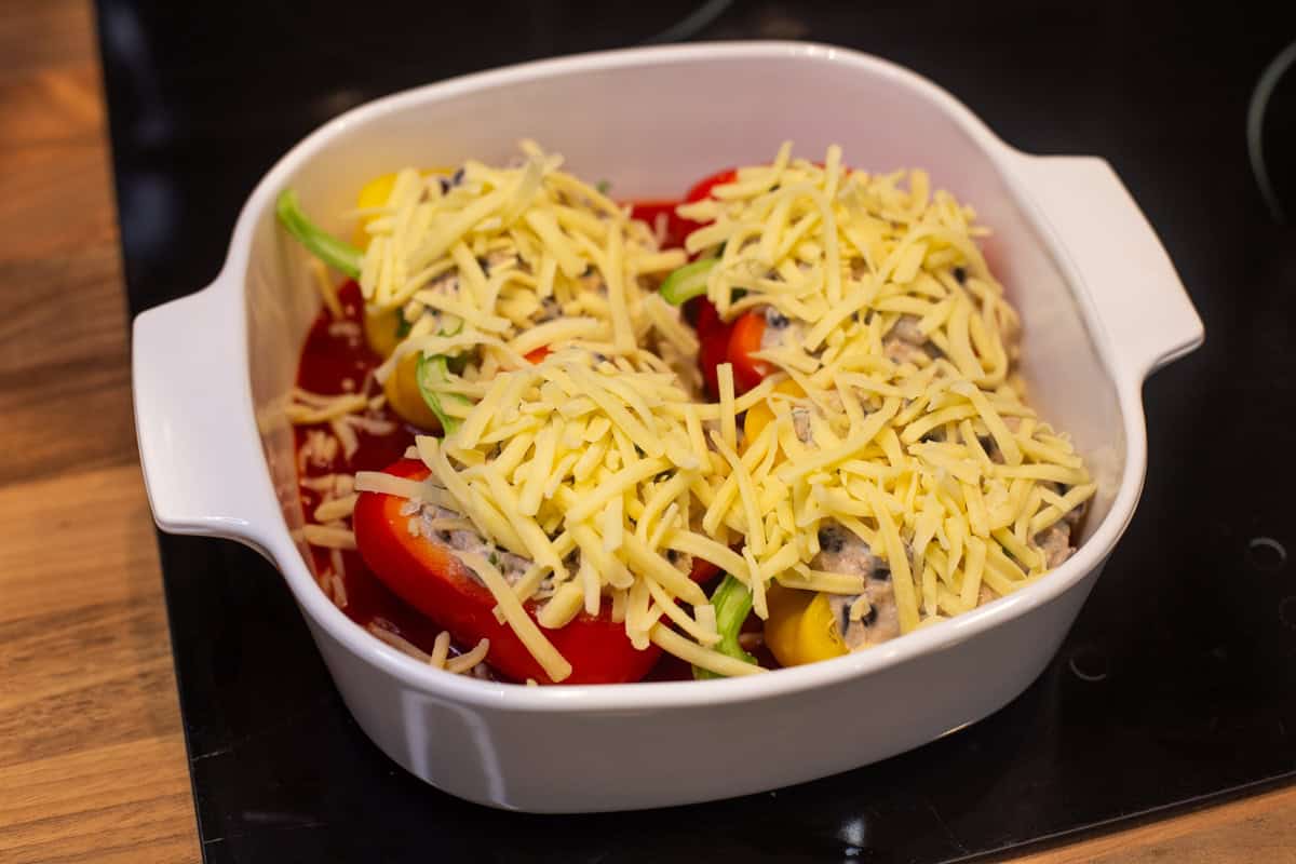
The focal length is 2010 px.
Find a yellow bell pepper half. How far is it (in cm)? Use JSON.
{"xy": [380, 199], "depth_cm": 60.4}
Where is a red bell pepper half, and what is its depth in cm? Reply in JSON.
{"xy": [475, 603], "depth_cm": 51.8}
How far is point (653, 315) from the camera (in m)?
0.581
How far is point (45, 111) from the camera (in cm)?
74.2
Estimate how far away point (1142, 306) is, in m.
0.553
